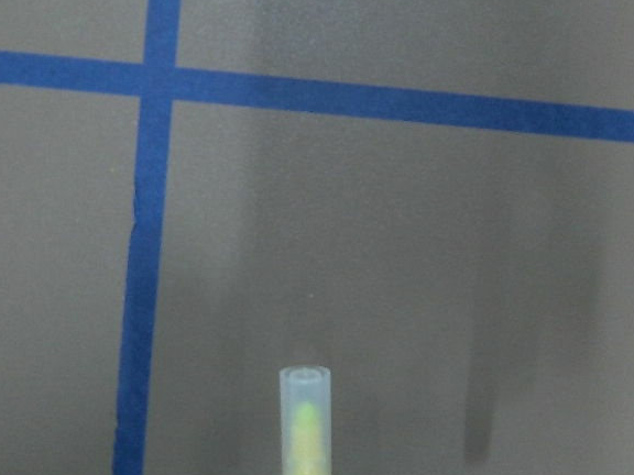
Point (x=579, y=376) — depth? Give it in inches. Leave out the unit.
Answer: 6.6
What is the depth value of point (x=548, y=55)? Give it in inches. Leave out the unit.
Answer: 6.3
Check whether the distance from the camera to point (x=54, y=290) is below 3 inches. Write 1 for yes and 0 for no.
Answer: 0
Along the viewing direction, how far away is point (x=479, y=208)? Give it in inches. Leave out the unit.
Answer: 6.4
How far is point (x=605, y=177) from point (x=479, y=208)? Give it in inches. Leave out the unit.
Answer: 1.6
Range to point (x=75, y=196)? Give it in inches. Leave out the unit.
Answer: 6.3
Estimate depth: point (x=488, y=122). Give it in inches. Leave out the unit.
Answer: 6.3
